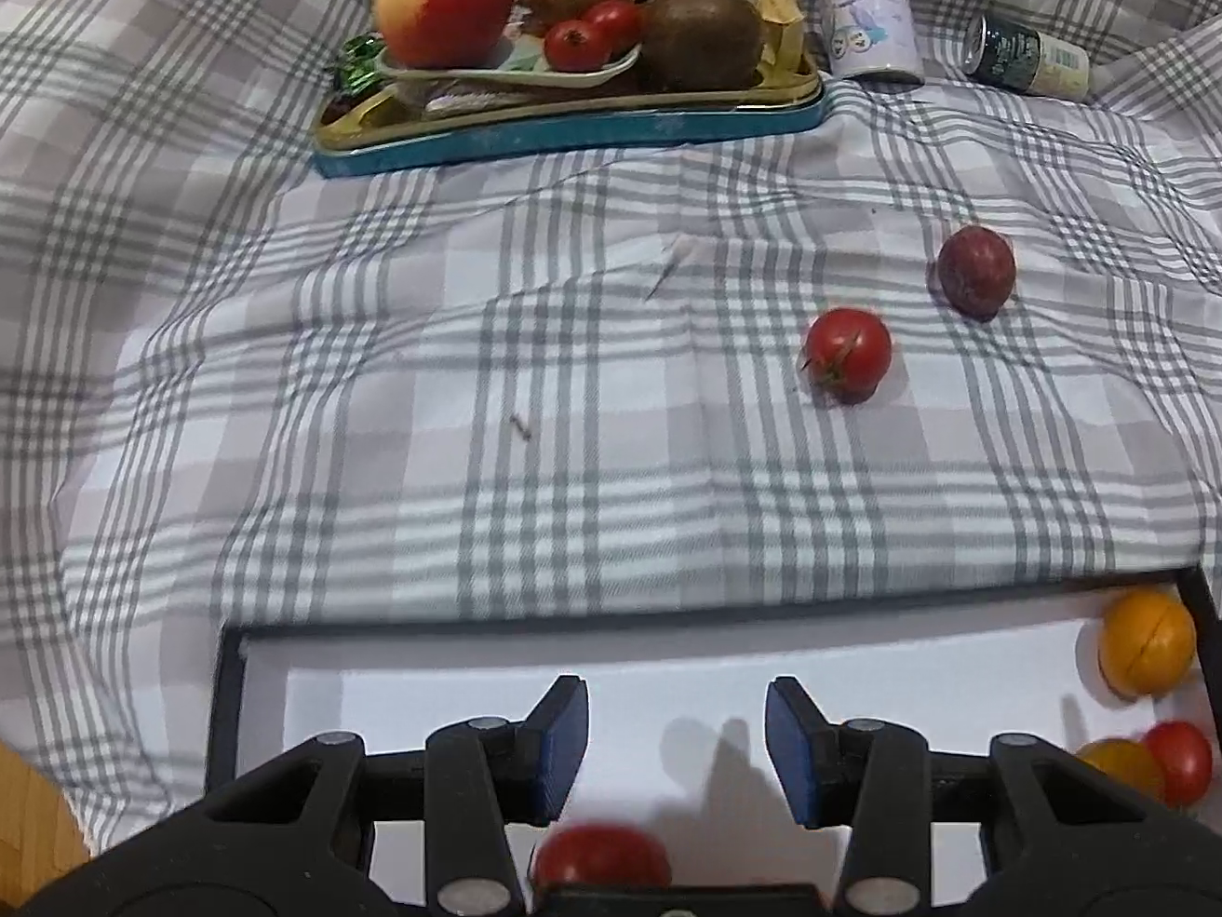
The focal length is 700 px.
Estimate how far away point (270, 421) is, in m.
0.253
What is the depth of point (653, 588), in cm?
22.3
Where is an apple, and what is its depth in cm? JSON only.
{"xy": [445, 1], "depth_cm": 24.8}
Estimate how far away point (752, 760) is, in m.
0.204
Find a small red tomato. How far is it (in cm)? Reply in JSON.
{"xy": [849, 345], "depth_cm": 23.9}
